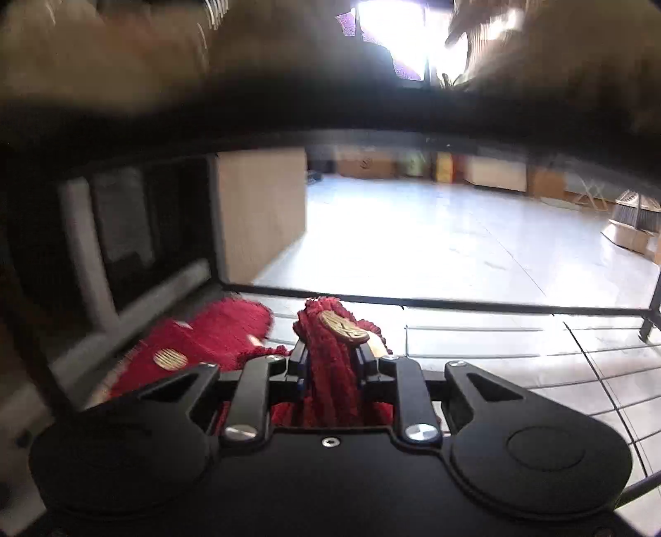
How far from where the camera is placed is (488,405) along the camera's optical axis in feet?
0.205

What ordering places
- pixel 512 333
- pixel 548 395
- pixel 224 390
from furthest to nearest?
pixel 512 333 → pixel 548 395 → pixel 224 390

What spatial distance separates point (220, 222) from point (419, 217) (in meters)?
0.802

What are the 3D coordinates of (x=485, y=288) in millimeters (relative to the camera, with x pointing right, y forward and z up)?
(295, 540, -30)

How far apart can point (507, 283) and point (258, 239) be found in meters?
0.517

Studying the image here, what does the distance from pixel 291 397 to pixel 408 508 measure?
0.061 m

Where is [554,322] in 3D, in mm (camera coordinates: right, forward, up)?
(371, 410, -84)

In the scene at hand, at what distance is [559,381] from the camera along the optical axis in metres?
0.290

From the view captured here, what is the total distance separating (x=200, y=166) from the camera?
393mm

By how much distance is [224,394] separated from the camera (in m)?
0.085

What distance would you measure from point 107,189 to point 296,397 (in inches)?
15.00

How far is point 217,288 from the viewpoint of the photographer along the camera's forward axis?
1.416ft

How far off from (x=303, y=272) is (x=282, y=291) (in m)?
0.111

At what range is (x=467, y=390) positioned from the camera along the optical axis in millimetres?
71

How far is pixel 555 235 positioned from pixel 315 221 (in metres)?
0.911

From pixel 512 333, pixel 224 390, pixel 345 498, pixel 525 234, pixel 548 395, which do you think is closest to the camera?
pixel 345 498

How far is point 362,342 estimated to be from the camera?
116mm

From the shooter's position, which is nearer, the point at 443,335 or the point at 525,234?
the point at 443,335

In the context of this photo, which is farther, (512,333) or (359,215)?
(359,215)

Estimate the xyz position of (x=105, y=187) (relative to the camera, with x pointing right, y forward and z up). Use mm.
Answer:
(-289, 305, 109)

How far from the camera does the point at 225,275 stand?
44.8 centimetres

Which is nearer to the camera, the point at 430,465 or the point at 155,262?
the point at 430,465

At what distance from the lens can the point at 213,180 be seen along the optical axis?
0.402m
